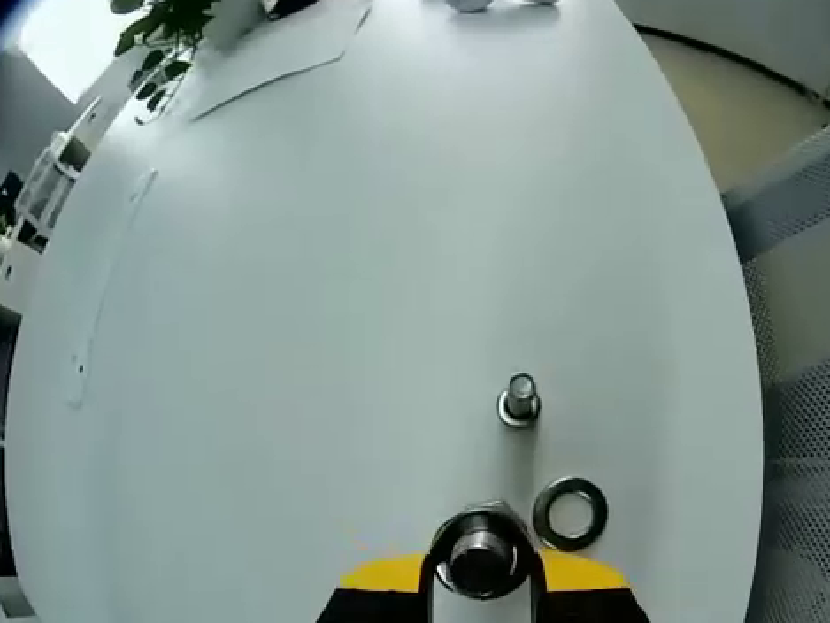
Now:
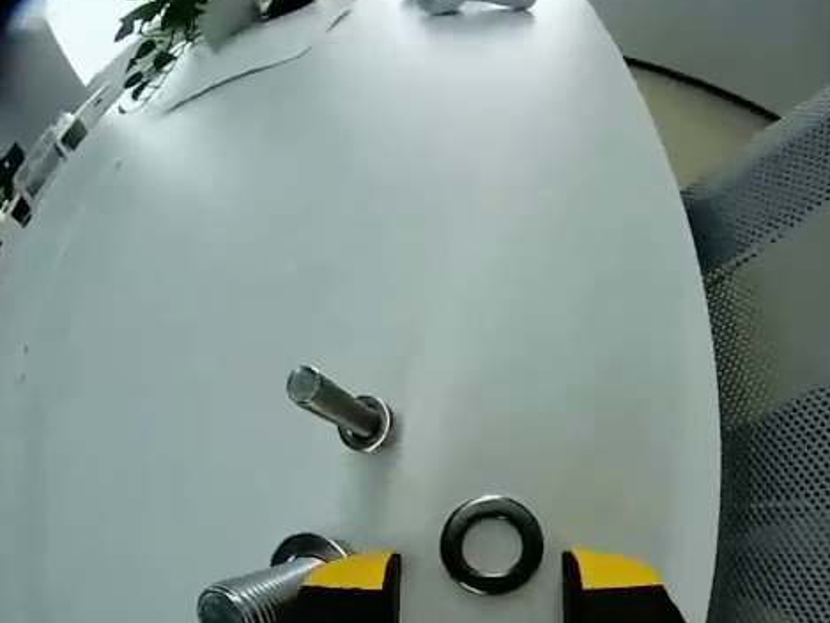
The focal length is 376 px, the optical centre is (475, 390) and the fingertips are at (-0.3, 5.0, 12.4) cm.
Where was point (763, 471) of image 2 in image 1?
[791, 428]
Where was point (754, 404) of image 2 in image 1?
[782, 365]
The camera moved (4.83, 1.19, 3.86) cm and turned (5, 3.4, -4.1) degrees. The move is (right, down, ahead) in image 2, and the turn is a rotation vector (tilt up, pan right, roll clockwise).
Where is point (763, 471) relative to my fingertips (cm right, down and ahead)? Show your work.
Same point in image 1: (791, 428)
Lens distortion: too large to triangulate
Estimated depth: about 13.9 cm
Right of the camera: about 14.0 cm
Down from the camera: about 3.9 cm
Offset = (right, down, depth) - fingertips = (14.0, 3.9, 13.9) - (-0.3, 5.0, 12.4) = (14.3, -1.1, 1.5) cm
Between the fingers? no
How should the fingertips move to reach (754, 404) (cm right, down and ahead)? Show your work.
Same point in image 1: (782, 365)
Lens distortion: too large to triangulate
Estimated depth: about 15.0 cm
Right of the camera: about 14.0 cm
Down from the camera: about 0.7 cm
Offset = (right, down, depth) - fingertips = (14.0, 0.7, 15.0) - (-0.3, 5.0, 12.4) = (14.3, -4.3, 2.6) cm
Between the fingers? no
